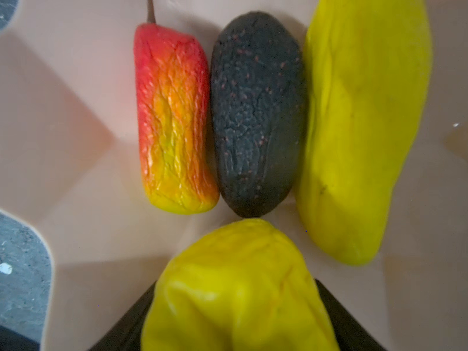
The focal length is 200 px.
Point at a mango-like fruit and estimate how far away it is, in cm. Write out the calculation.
Pixel: (170, 59)
Endpoints: (138, 121), (206, 115)
Apparent span = √((206 - 138)² + (121 - 115)²) = 68 px
True span ≈ 2.8 cm
Depth = focal length · true span / apparent span = 200 · 2.8 / 68 = 8.2 cm
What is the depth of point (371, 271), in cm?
11.5
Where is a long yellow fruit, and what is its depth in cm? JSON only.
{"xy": [367, 49], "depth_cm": 7.3}
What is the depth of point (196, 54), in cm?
8.4
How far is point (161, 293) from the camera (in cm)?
6.2
